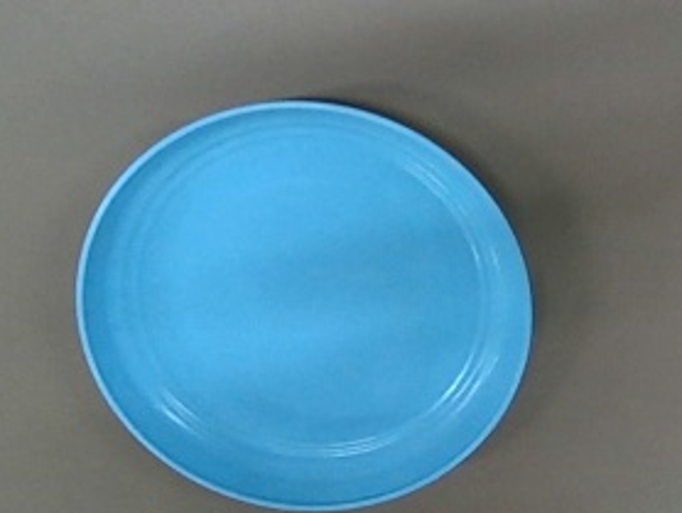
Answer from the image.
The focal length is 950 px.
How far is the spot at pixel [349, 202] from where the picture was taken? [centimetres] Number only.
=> 41.9
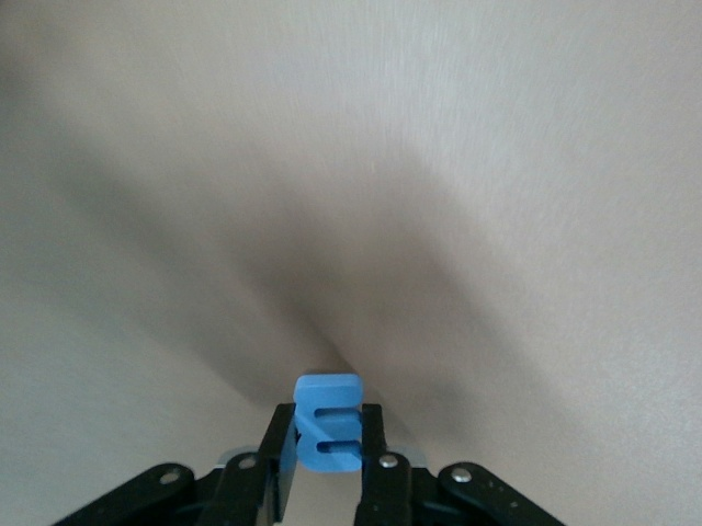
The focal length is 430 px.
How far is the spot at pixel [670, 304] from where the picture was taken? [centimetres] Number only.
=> 15.0
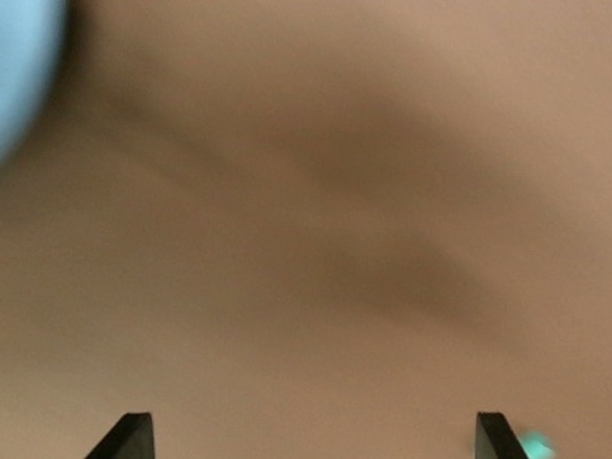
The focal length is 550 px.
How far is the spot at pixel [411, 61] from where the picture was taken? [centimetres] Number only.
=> 19.9
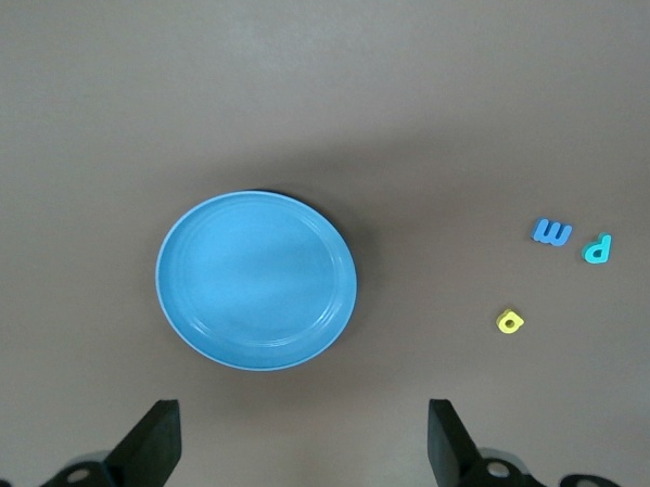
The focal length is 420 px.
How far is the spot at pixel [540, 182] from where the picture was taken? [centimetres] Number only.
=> 41.1
